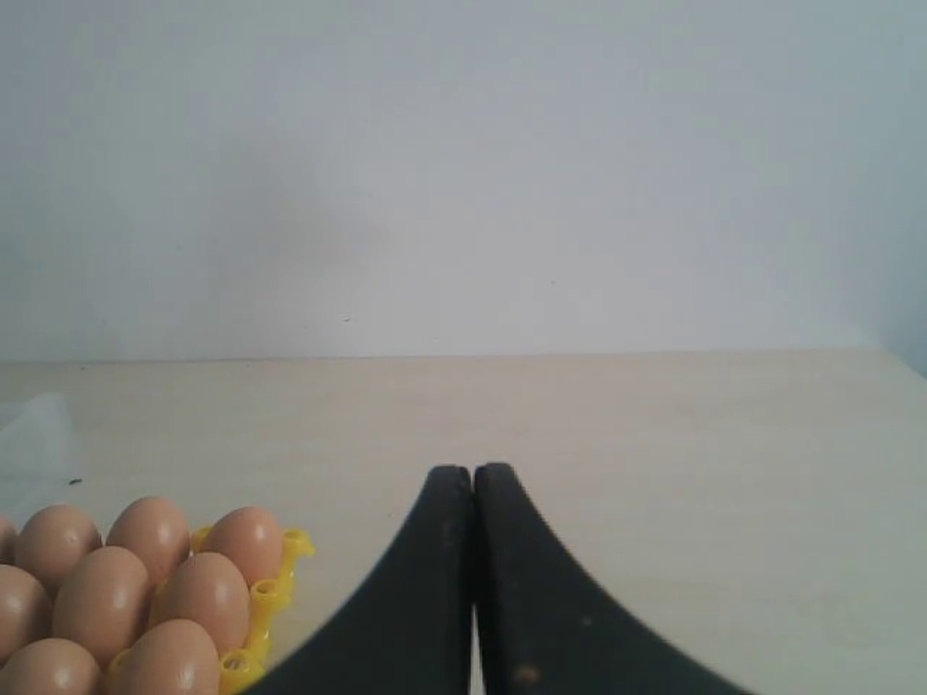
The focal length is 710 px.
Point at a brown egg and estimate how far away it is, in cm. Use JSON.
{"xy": [207, 592], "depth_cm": 33.5}
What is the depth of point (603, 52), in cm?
60.7
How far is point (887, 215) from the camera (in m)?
0.665
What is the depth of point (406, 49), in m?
0.607
